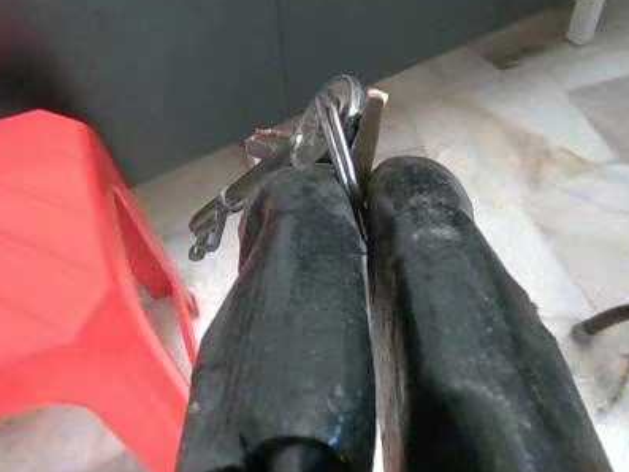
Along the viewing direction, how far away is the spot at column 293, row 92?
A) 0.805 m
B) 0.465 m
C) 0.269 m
A
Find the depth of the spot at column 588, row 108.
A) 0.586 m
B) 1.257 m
B
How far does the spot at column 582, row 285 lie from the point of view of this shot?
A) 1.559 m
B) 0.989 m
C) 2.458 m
B
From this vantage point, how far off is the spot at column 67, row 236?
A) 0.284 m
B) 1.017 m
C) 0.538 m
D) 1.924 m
C
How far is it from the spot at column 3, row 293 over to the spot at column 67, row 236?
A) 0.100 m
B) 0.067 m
B
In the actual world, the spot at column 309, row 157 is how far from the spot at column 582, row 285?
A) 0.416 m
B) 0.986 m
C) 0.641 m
B
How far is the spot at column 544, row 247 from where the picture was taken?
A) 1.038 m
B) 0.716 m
A
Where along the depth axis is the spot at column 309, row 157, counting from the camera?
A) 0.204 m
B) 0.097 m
B
